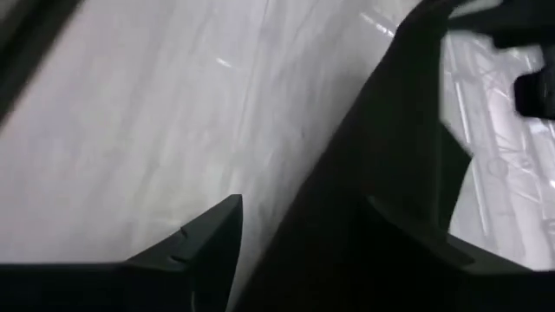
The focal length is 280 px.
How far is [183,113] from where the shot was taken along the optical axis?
141 mm

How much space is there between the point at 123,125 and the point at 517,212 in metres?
0.398

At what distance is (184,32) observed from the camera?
0.157 m

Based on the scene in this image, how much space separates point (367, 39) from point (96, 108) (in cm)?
23.5

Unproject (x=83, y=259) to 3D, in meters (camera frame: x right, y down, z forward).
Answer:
(-0.071, 0.038, 0.102)

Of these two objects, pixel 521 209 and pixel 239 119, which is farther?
pixel 521 209

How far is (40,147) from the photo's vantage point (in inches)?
4.14

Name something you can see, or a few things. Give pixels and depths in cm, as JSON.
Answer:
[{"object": "towel", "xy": [381, 156], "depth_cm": 13.0}]

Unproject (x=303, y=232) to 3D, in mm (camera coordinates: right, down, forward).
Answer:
(14, 38, 144)

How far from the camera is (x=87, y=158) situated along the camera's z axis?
11.3 centimetres

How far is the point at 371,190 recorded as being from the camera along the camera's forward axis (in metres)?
0.127

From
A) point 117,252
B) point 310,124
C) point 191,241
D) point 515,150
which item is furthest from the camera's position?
point 515,150

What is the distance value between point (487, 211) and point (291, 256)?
0.817ft

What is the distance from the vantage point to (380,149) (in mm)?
132

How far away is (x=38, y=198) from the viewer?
100mm

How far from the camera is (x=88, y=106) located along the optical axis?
119mm

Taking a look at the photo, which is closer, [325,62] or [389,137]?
[389,137]

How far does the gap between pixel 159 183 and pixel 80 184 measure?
0.029 m
